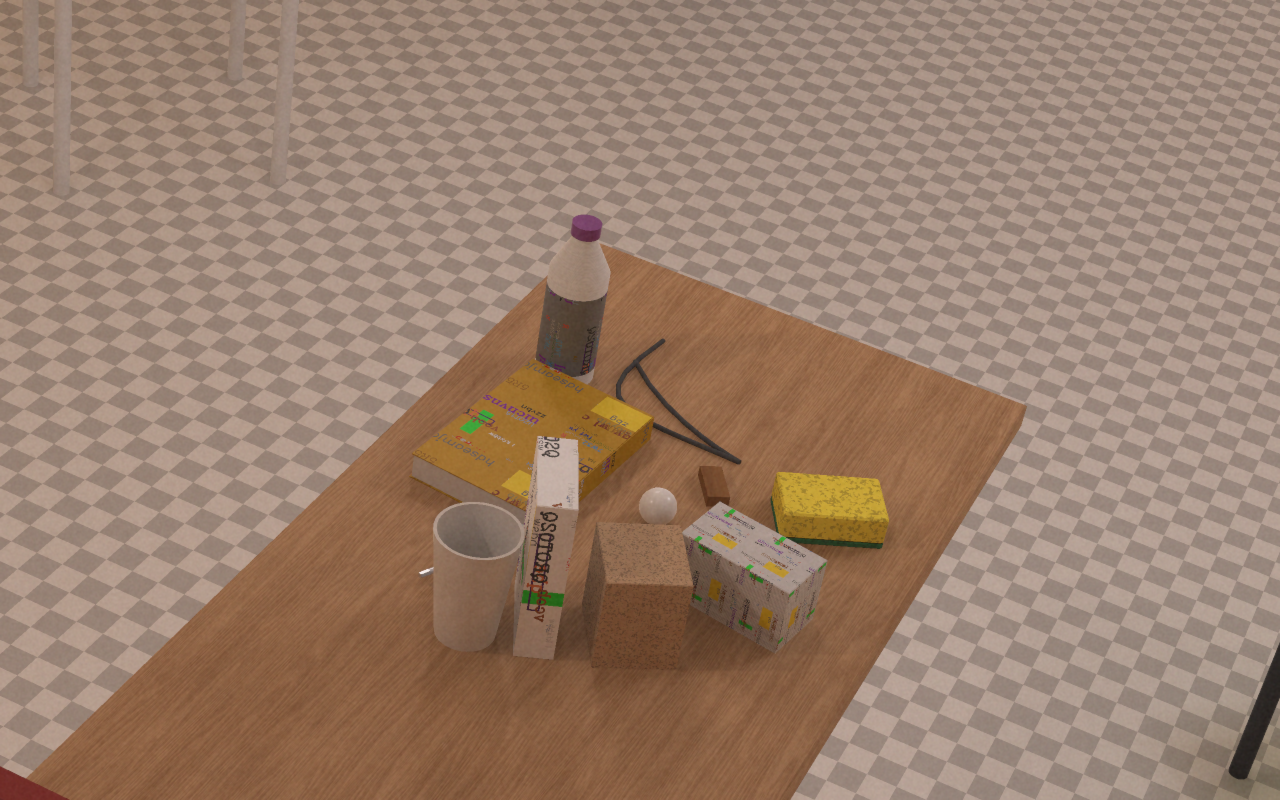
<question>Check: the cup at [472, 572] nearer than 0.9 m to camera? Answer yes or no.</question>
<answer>No</answer>
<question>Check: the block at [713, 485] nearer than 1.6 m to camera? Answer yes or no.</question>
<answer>No</answer>
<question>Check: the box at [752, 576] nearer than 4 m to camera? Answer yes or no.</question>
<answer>Yes</answer>
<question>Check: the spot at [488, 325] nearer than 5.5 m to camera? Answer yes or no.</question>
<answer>Yes</answer>
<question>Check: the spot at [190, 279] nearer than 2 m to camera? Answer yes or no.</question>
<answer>No</answer>
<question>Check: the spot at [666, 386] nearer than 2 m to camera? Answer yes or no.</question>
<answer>No</answer>
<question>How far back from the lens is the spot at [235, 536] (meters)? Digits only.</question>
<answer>3.48</answer>
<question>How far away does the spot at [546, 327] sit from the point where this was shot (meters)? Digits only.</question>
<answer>2.41</answer>
